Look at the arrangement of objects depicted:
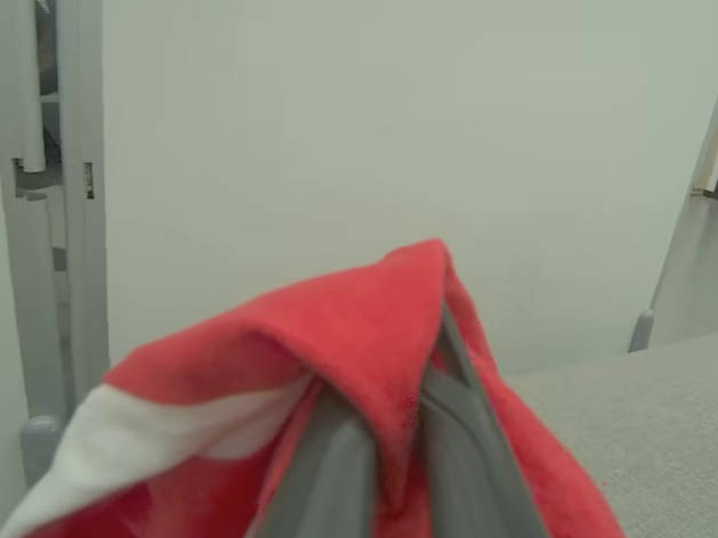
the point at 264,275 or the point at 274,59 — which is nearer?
the point at 274,59

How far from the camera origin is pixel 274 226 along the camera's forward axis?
0.639m

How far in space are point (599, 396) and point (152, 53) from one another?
1.668ft

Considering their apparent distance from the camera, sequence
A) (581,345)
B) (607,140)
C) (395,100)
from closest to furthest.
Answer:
(395,100)
(607,140)
(581,345)

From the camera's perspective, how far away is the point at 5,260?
20.76 inches

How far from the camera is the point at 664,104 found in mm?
871

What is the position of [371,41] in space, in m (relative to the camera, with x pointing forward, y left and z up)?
(0.608, -0.014, 0.250)

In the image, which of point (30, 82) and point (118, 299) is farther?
point (118, 299)

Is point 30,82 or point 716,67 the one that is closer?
point 30,82

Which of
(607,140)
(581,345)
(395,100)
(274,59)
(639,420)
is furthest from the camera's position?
(581,345)

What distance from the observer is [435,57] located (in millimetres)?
649

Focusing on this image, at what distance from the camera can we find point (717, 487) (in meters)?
0.378

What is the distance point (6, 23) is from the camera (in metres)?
0.462

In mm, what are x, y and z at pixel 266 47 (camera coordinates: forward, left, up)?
(561, 93, 224)

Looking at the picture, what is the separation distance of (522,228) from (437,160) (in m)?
0.203

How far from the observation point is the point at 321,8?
1.868 ft

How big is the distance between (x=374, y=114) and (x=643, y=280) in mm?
676

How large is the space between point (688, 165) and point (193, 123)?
0.852 m

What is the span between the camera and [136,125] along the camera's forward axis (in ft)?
1.758

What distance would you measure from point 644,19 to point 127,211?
74.9cm

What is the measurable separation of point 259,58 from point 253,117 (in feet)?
0.195

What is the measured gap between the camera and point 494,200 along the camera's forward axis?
2.554ft

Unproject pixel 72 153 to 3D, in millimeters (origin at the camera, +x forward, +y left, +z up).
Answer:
(524, 266, 107)
